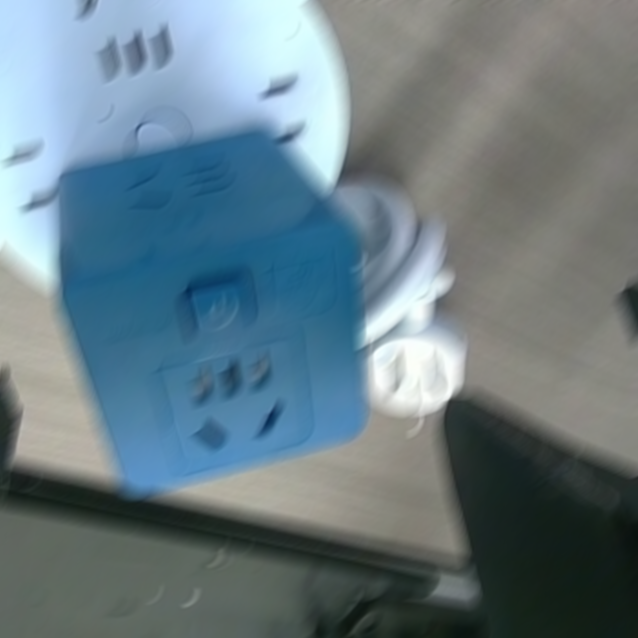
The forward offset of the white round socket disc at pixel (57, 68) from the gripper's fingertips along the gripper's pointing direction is 7 cm.
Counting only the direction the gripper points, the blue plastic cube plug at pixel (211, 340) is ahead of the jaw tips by 1 cm.
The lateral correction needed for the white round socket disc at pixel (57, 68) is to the left.
